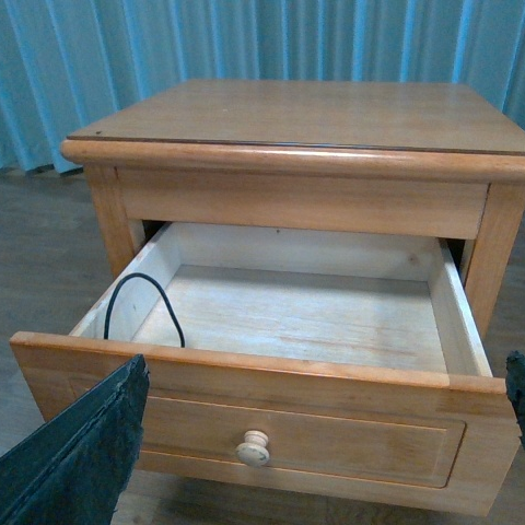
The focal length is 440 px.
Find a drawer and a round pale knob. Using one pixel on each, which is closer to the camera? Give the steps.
Drawer: pixel (333, 343), depth: about 46.7 cm
Round pale knob: pixel (253, 453), depth: about 31.3 cm
Comparison: 31.3 < 46.7
Closer to the camera: round pale knob
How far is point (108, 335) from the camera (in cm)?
41.5
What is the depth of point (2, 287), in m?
1.115
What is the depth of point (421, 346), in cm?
45.9
